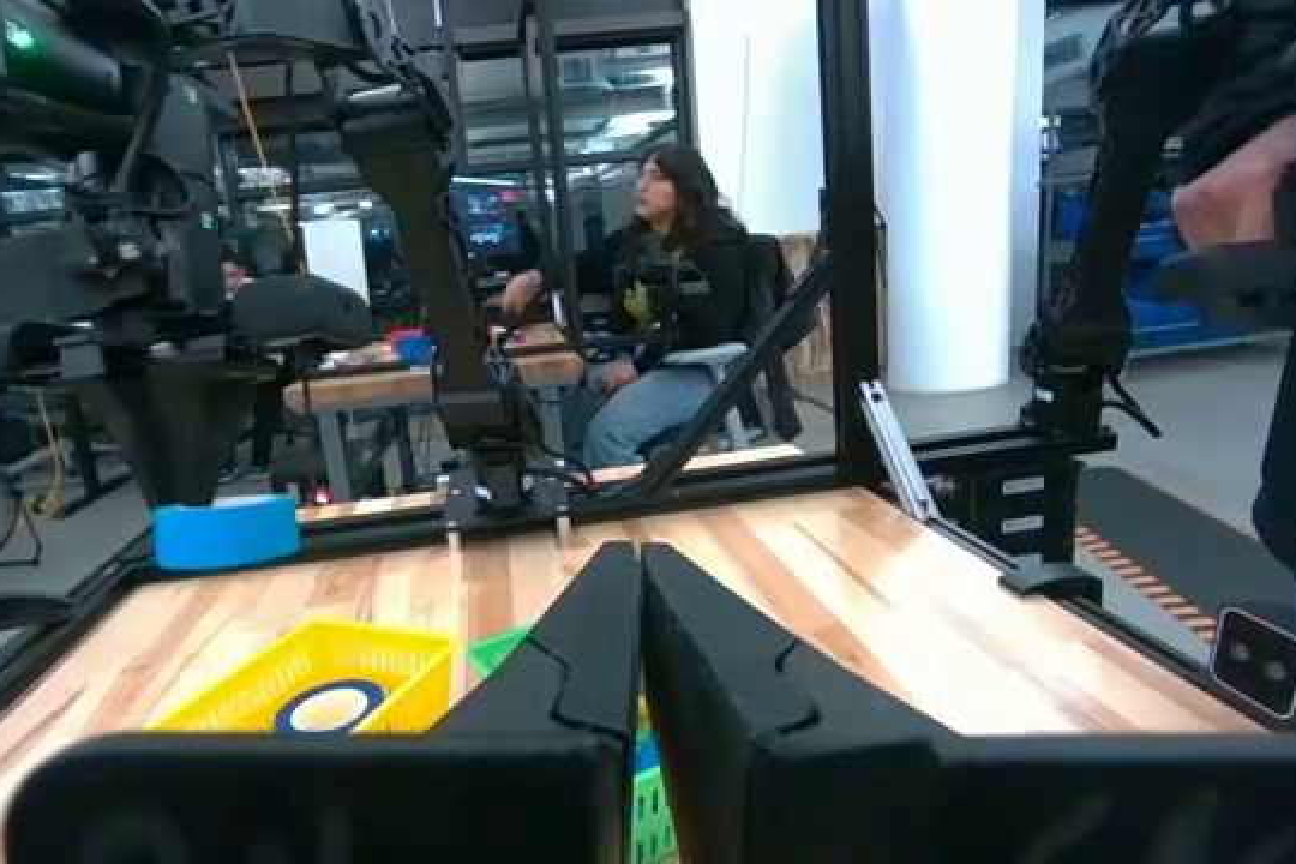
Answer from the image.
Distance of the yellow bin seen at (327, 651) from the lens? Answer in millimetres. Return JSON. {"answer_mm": 480}
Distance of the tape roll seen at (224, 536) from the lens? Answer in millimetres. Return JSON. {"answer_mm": 339}
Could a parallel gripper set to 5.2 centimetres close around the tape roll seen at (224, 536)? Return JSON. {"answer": true}
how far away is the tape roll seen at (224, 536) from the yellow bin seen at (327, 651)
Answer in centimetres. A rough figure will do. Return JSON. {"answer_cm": 17}
